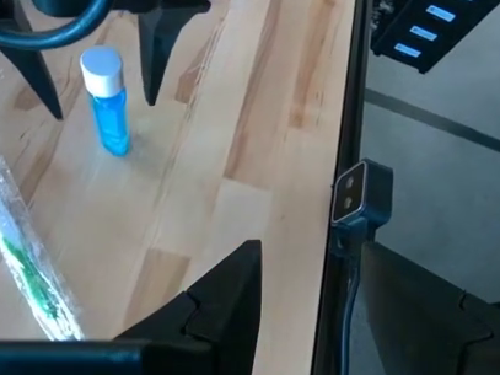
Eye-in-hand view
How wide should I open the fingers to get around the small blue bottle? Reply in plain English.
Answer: The real width of the small blue bottle is roughly 2.1 centimeters.
